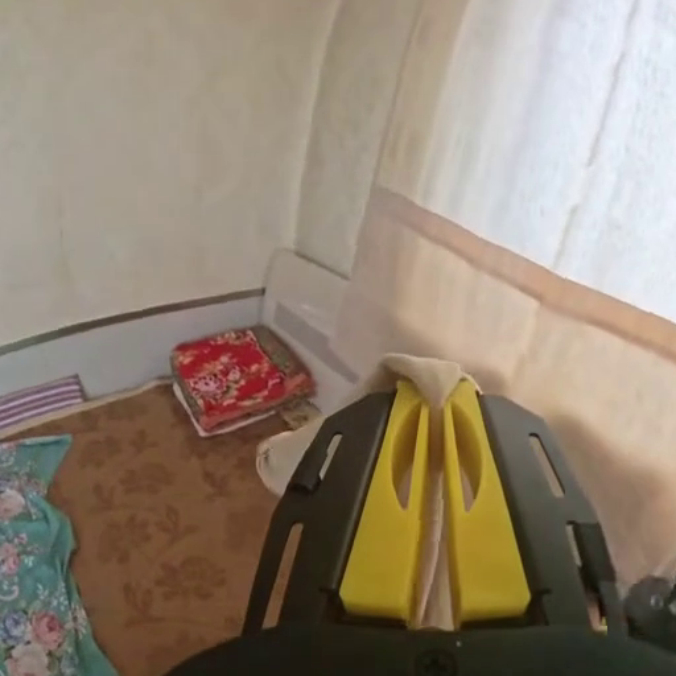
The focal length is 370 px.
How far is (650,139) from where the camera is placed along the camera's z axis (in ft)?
1.983

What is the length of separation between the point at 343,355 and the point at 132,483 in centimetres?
105.7

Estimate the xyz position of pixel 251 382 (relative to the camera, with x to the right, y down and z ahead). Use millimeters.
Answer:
(-412, 198, 1759)

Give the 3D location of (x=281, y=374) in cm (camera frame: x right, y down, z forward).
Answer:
(-27.7, 17.0, 183.2)

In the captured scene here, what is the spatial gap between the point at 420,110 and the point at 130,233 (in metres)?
1.370

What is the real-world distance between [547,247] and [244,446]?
4.660 ft

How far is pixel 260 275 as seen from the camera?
7.140 ft

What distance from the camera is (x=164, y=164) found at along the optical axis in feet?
5.237

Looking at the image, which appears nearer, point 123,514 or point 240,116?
point 123,514

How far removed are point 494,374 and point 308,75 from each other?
5.725ft

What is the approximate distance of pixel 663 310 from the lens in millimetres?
654

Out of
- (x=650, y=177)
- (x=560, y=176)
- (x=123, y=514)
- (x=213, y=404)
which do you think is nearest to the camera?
(x=650, y=177)

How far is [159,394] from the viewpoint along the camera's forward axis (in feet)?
6.217

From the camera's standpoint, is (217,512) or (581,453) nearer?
(581,453)

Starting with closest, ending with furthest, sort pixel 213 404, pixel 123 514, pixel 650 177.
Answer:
1. pixel 650 177
2. pixel 123 514
3. pixel 213 404

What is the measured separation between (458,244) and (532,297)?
311 mm

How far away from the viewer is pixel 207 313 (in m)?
2.065

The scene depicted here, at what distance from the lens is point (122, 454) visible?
59.03 inches

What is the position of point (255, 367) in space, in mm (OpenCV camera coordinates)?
(-411, 138, 1849)

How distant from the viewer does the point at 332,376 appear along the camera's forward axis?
1.776 m

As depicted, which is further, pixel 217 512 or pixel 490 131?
pixel 217 512

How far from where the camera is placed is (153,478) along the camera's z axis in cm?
140.6

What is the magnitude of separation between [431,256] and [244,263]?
1202 millimetres
